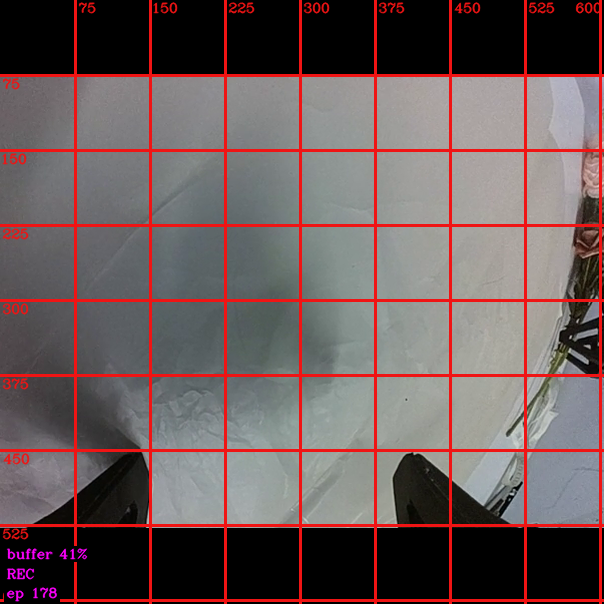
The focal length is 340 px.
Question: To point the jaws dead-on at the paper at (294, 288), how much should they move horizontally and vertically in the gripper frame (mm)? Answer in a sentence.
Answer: Move the gripper 5 millimetres right and 46 millimetres up.

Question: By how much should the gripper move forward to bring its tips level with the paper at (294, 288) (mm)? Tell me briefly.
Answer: 33 millimetres or so.

